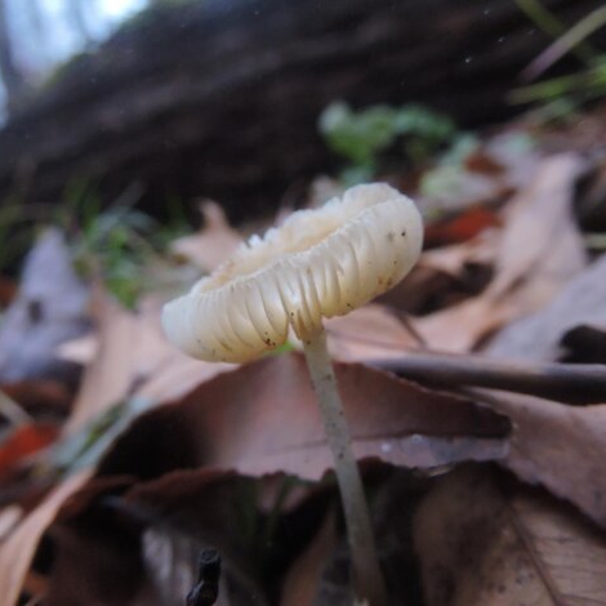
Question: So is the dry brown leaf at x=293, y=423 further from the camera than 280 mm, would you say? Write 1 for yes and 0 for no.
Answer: 0

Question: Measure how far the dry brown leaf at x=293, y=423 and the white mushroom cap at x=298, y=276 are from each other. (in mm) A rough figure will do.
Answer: Somewhere around 28 mm.

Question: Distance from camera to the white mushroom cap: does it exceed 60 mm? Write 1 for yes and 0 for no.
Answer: 1

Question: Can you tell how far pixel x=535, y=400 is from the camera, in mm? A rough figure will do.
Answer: Around 118 mm.

